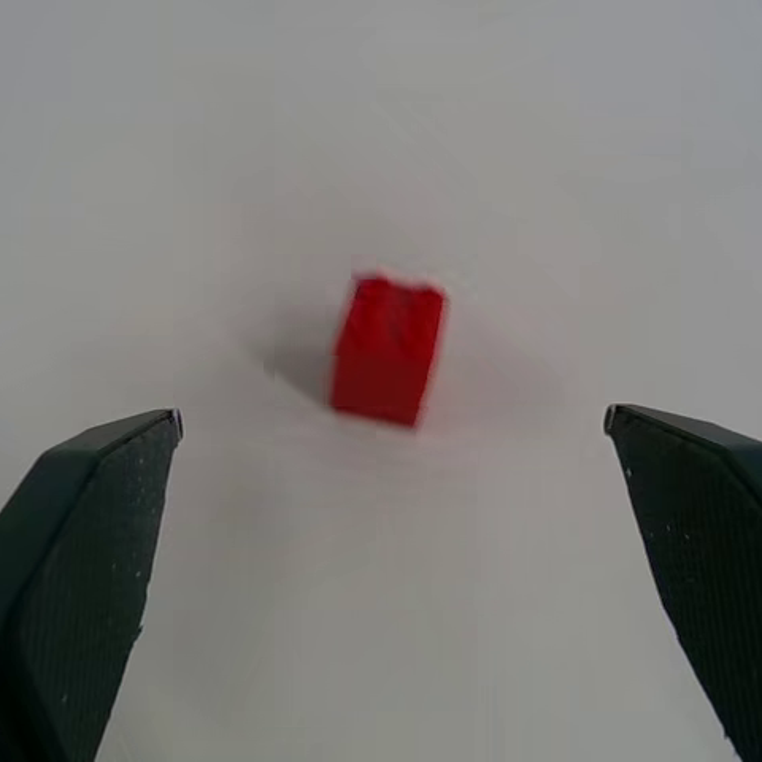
Looking at the picture, what's the actual width of the red cube at 388,350?
(a) 2.9 cm
(b) 5.2 cm
(c) 9.3 cm
a
Longest visible extent of the red cube at 388,350?
(a) 4.4 cm
(b) 7.4 cm
a
